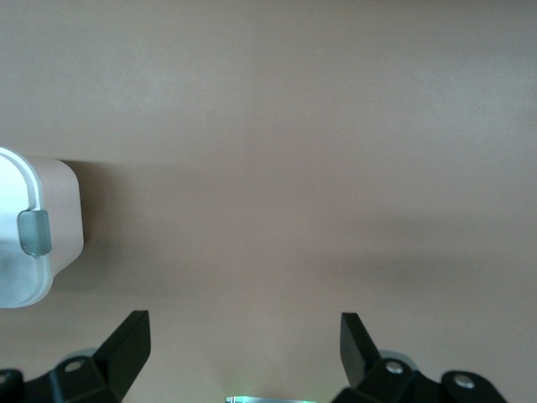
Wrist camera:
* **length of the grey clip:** 66 millimetres.
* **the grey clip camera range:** 445 millimetres.
